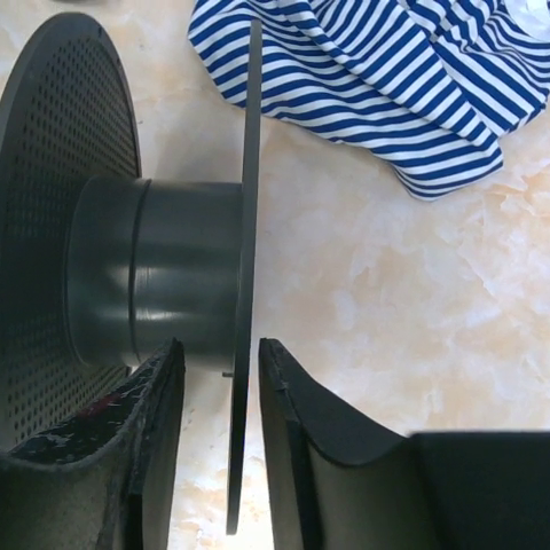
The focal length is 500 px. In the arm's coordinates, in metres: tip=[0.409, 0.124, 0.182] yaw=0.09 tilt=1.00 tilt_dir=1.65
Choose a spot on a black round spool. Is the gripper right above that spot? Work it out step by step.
Black round spool: at (112, 252)
Going straight down, the gripper lands at: (223, 346)
Gap right in the picture: about -0.038 m
Gap up in the picture: about 0.033 m
Picture right, in the arm's axes = (cos(yaw), sin(yaw)) = (cos(0.09), sin(0.09)) = (0.996, 0.090)
Picture up, in the arm's axes = (-sin(yaw), cos(yaw)) = (-0.090, 0.996)
Move = gap right * picture right + gap up * picture up = -0.038 * (0.996, 0.090) + 0.033 * (-0.090, 0.996) = (-0.041, 0.029) m
New position = tip + move = (0.409, 0.124) + (-0.041, 0.029) = (0.368, 0.153) m
Distance to move = sqrt((-0.041)^2 + 0.029^2) = 0.050 m
Lined up (within 0.02 m)? 0.050 >= 0.02, so no
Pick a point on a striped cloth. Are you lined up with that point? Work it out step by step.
Striped cloth: at (409, 79)
Going straight down, the gripper lands at: (223, 346)
Gap right in the picture: about 0.105 m
Gap up in the picture: about 0.149 m
Picture right, in the arm's axes = (cos(yaw), sin(yaw)) = (cos(0.09), sin(0.09)) = (0.996, 0.090)
Picture up, in the arm's axes = (-sin(yaw), cos(yaw)) = (-0.090, 0.996)
Move = gap right * picture right + gap up * picture up = 0.105 * (0.996, 0.090) + 0.149 * (-0.090, 0.996) = (0.091, 0.158) m
New position = tip + move = (0.409, 0.124) + (0.091, 0.158) = (0.500, 0.282) m
Distance to move = sqrt(0.091^2 + 0.158^2) = 0.182 m
Lined up (within 0.02 m)? 0.182 >= 0.02, so no
